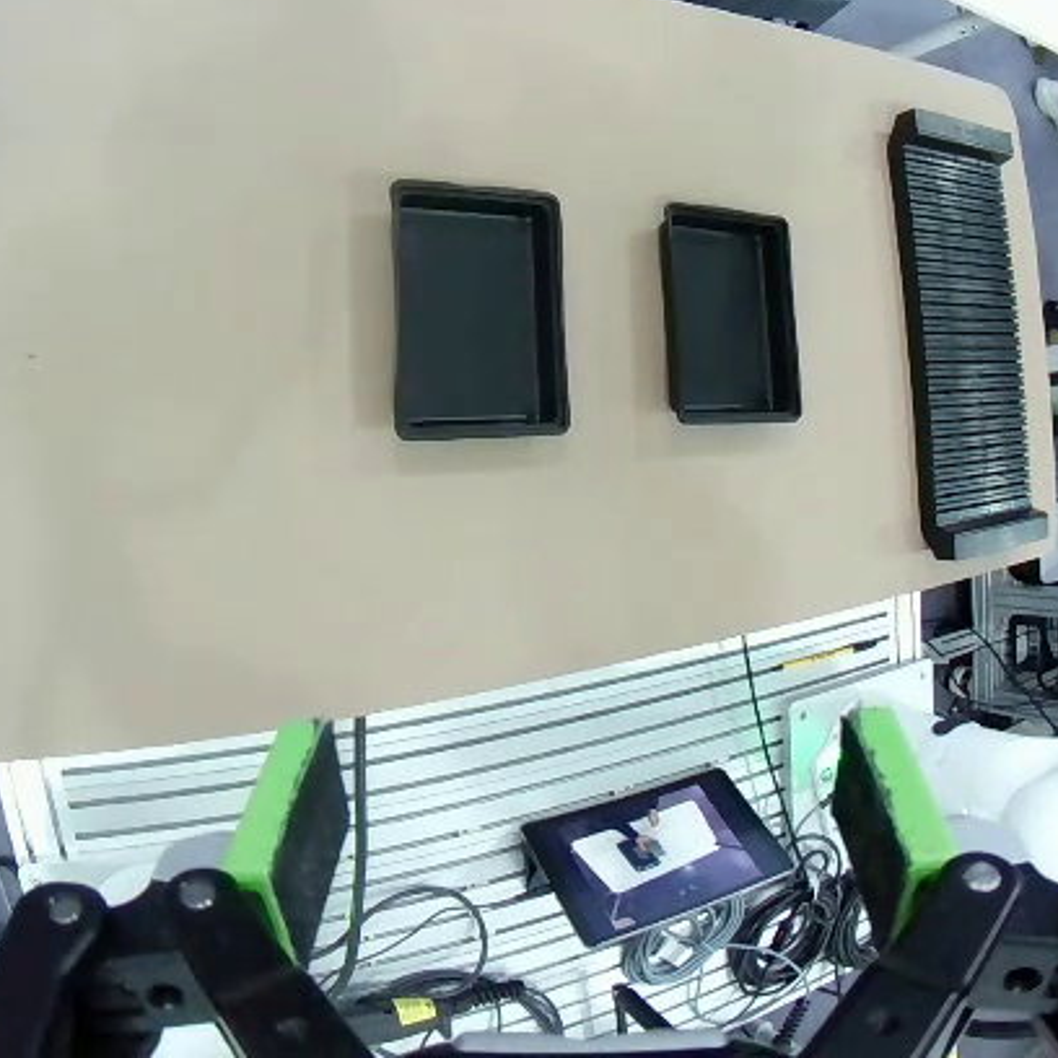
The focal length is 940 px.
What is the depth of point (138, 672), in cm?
58.4
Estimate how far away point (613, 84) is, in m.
0.780
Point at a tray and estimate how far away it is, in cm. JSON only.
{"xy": [475, 252], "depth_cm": 71.5}
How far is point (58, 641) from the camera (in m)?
0.557
